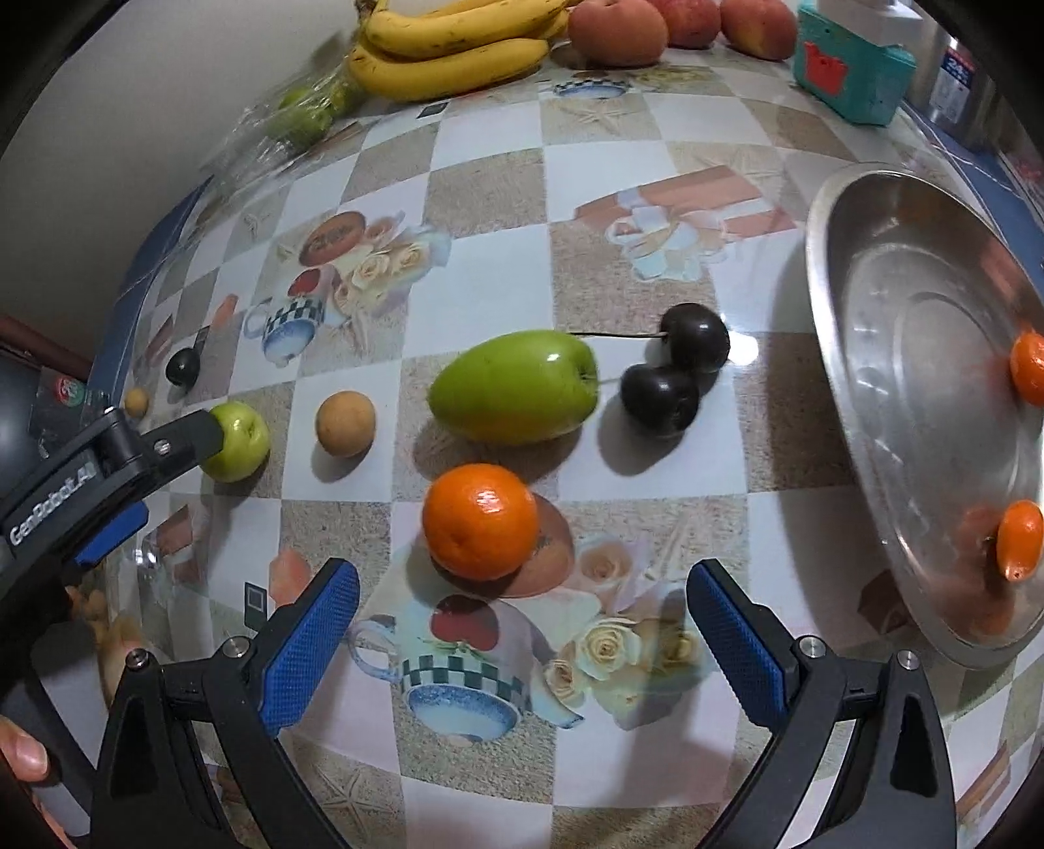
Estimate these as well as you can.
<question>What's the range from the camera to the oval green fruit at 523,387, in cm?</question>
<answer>11.5 centimeters</answer>
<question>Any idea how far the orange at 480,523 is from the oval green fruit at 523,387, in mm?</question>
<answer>41 millimeters</answer>
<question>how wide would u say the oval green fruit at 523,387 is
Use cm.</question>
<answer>3.4 centimeters</answer>
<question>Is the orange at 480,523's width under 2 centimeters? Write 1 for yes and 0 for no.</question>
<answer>0</answer>
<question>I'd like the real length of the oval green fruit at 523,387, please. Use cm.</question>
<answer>5.5 centimeters</answer>
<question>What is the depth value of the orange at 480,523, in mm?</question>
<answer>110 millimeters</answer>
